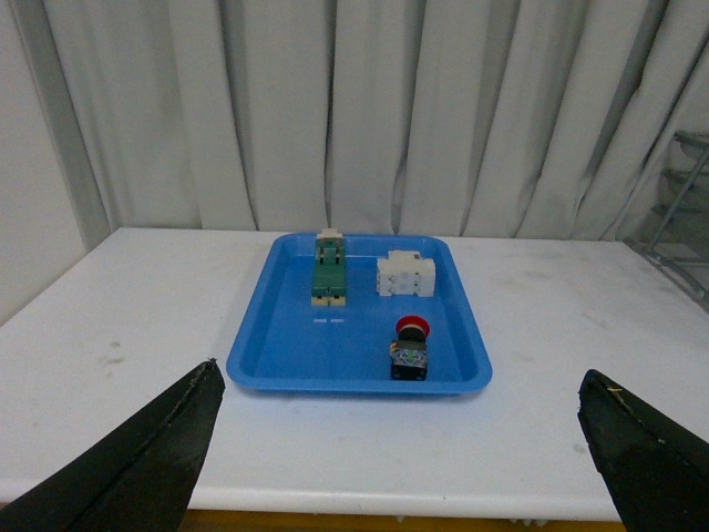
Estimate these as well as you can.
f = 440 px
what is distance of the spot at (625, 259) to the camera
(Unit: inches)
27.7
distance from the button at (409, 348) to the green-and-cream switch block at (329, 270) in inches?
7.2
Give me the depth of the spot at (402, 21). (Unit: inches)
22.3
From where this photo was taken, how far away is the button at (409, 348) in inches?
17.8
Distance from camera: which is greater, the spot at (378, 360) or the green-and-cream switch block at (329, 270)?
green-and-cream switch block at (329, 270)
How much distance separates the camera from the blue tray at (288, 355) in inches?
19.4
How far off is the spot at (626, 242) from whoever took this picture in inches?
29.4
For this image, determine the depth of the spot at (99, 333). (Unit: inches)
20.6
